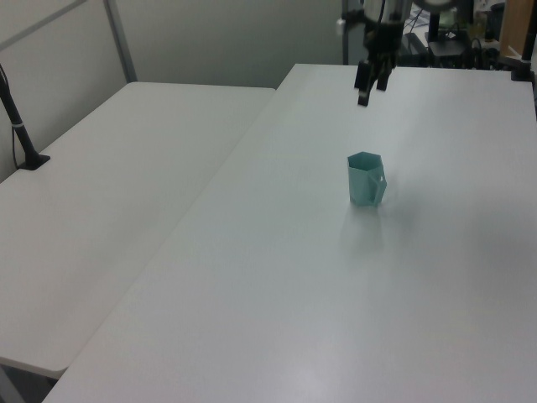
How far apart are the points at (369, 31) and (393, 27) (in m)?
0.045
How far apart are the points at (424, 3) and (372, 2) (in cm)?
13.3
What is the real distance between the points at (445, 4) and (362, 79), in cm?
23.8
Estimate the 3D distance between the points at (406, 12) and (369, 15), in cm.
6.8
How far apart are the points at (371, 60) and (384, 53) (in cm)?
4.9
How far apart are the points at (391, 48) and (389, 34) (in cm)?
3.0
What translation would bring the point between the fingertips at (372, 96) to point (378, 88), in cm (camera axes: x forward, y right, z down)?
3.0, 2.1, -2.5
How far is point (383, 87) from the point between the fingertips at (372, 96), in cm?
4.5
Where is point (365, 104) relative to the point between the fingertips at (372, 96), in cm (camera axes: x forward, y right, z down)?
-3.8, -2.2, 2.4
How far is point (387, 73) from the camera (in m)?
1.110
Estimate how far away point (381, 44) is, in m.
1.000
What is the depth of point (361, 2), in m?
1.043
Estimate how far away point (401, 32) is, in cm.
100.0
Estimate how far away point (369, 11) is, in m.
0.977
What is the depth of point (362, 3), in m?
1.033
